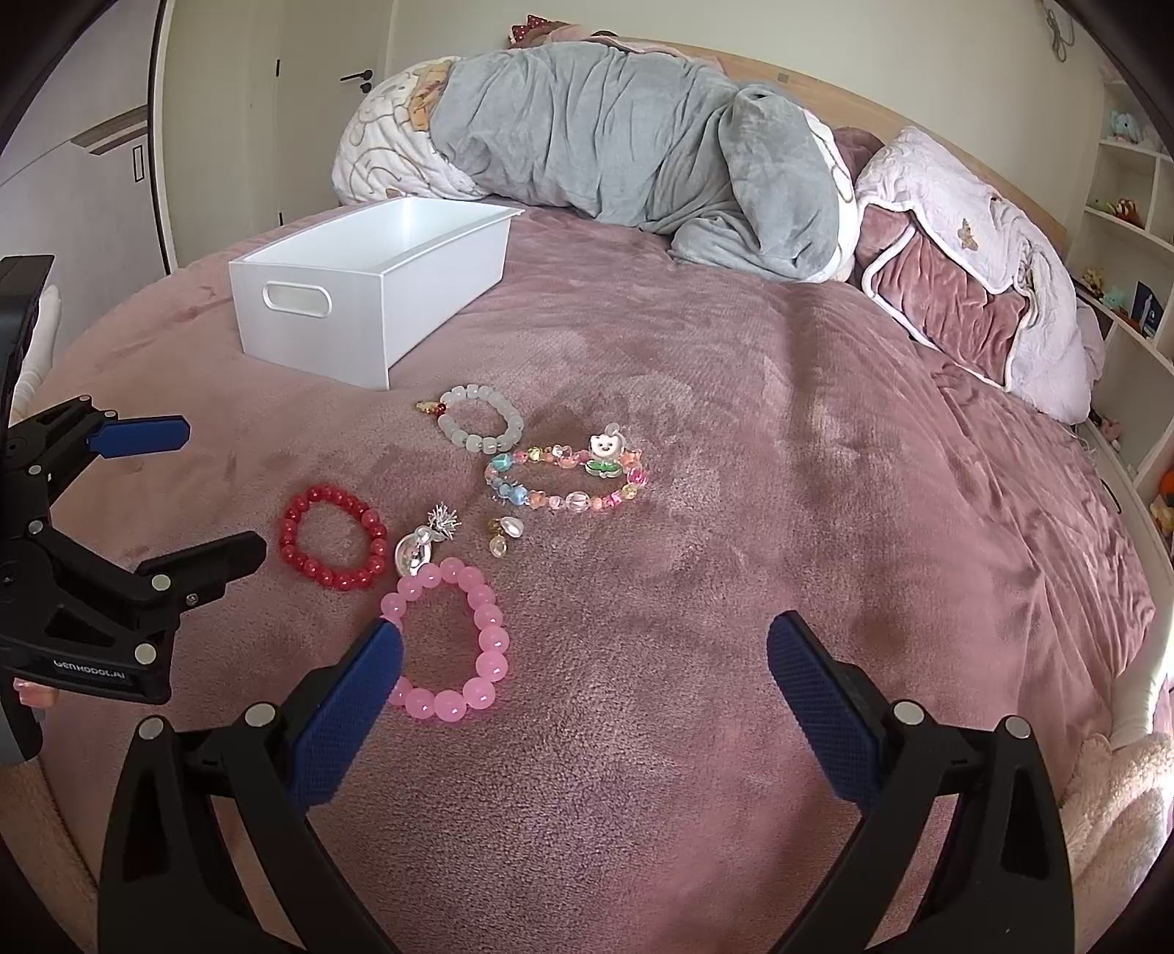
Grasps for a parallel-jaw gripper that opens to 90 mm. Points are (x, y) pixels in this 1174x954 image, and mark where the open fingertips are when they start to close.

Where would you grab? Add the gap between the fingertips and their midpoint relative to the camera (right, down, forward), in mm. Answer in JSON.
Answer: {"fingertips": [[575, 461], [643, 448]], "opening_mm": 42, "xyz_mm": [14, -19, 256]}

